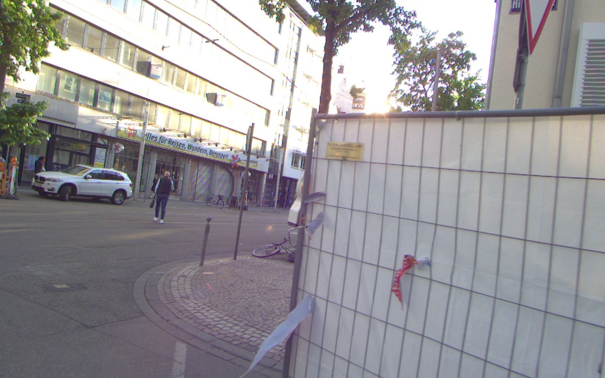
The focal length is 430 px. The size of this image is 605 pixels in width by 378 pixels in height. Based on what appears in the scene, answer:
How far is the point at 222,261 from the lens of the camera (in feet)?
29.7

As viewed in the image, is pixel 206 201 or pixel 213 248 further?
pixel 206 201

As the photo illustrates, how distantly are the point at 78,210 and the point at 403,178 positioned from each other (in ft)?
51.8

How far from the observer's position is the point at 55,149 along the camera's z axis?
2433cm

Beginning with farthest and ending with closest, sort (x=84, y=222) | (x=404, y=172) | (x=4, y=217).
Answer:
(x=84, y=222), (x=4, y=217), (x=404, y=172)

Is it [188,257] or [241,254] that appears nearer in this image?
[188,257]

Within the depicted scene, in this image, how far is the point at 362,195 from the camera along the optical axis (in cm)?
241

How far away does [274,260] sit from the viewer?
9967 millimetres

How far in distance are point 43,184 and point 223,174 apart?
20175mm

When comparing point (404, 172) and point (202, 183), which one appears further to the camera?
point (202, 183)

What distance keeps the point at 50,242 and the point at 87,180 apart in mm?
13461

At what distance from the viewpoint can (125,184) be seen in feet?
74.0

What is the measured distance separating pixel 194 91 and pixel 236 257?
2808 cm

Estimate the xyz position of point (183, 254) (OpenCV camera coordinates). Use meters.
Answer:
(-2.66, 1.41, 9.45)

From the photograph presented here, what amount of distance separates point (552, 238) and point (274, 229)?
59.4 ft

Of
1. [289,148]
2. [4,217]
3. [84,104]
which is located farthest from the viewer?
[289,148]

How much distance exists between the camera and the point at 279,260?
403 inches

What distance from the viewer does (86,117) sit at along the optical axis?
2553 cm

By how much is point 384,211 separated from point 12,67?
20986mm

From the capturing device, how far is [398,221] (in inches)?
88.8

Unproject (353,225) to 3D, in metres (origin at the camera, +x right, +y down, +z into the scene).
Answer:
(0.29, 0.20, 2.44)

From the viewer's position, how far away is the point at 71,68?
24.4m

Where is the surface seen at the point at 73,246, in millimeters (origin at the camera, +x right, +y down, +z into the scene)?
(-4512, 1094, 8332)
